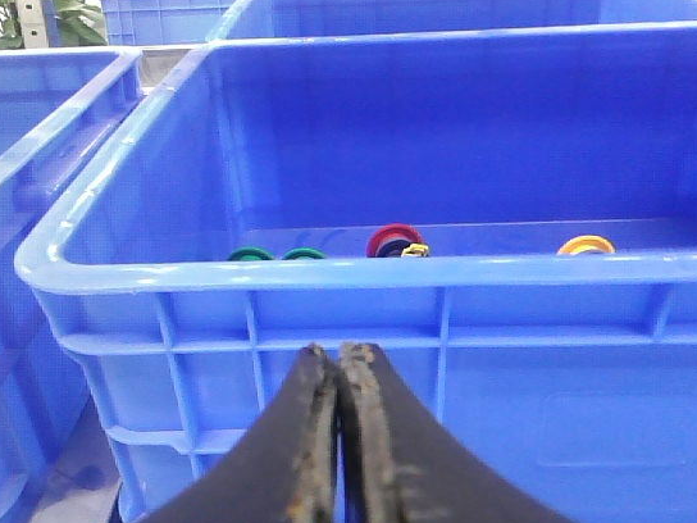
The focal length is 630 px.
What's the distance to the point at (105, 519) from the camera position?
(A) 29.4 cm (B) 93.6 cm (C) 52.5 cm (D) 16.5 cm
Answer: A
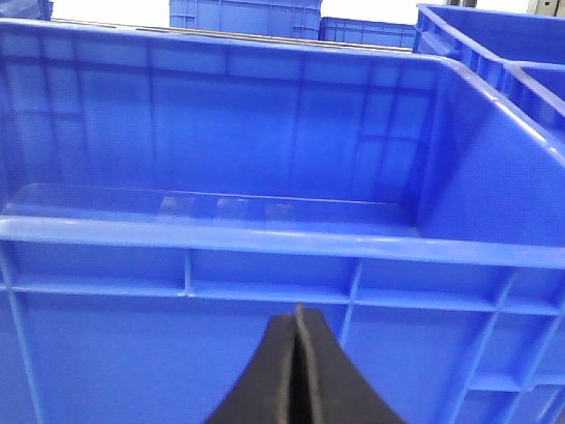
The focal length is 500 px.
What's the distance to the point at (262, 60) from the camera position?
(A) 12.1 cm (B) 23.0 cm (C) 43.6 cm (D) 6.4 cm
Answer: C
